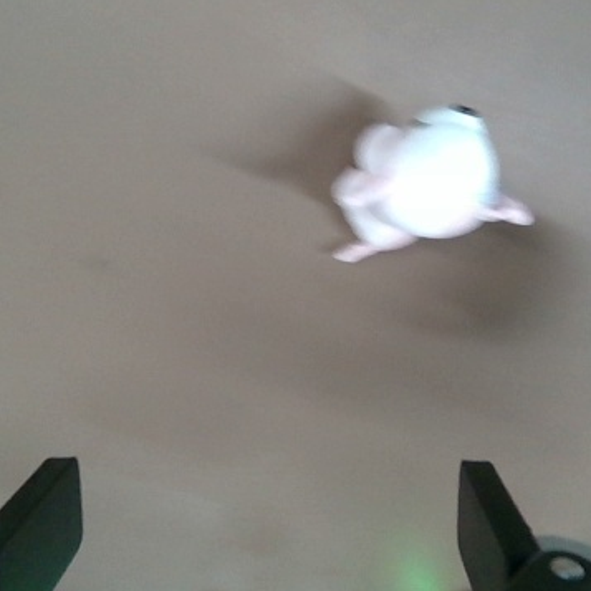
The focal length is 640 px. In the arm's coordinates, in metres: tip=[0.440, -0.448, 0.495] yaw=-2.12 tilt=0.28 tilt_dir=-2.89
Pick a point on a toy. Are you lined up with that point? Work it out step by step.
Toy: at (424, 181)
Spot straight below the gripper: (194, 181)
Offset right in the image ≈ 0.177 m
Offset up in the image ≈ 0.016 m
Image right, in the arm's axes = (cos(yaw), sin(yaw)) = (cos(-2.12), sin(-2.12)) = (-0.522, -0.853)
Image up, in the arm's axes = (-sin(yaw), cos(yaw)) = (0.853, -0.522)
Move = offset right × image right + offset up × image up = 0.177 × (-0.522, -0.853) + 0.016 × (0.853, -0.522) = (-0.079, -0.159) m
New position = tip + move = (0.440, -0.448) + (-0.079, -0.159) = (0.361, -0.607) m
Length of the move = √((-0.079)² + (-0.159)²) = 0.178 m
Lined up (within 0.02 m)? 0.178 ≥ 0.02, so no
